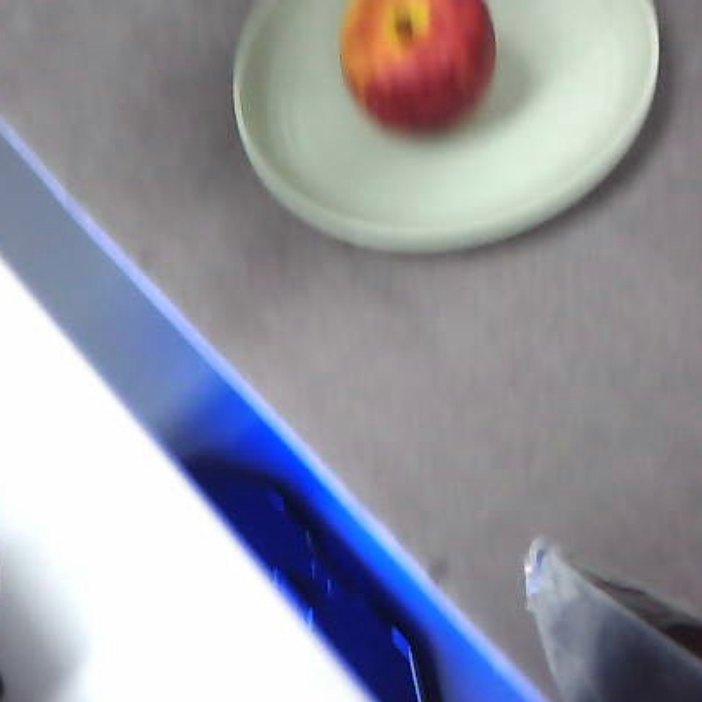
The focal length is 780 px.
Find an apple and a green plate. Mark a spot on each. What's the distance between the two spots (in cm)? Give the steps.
Apple: pixel (416, 56), depth ≈ 34.6 cm
Green plate: pixel (561, 112), depth ≈ 37.1 cm
Difference across the image ≈ 7.5 cm
Depth difference = 37.1 - 34.6 = 2.5 cm
Distance = √(difference across the image² + depth difference²) = √(7.5² + 2.5²) = 7.9 cm
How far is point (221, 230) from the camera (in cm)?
39.8
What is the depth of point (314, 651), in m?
0.333
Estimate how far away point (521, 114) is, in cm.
37.9
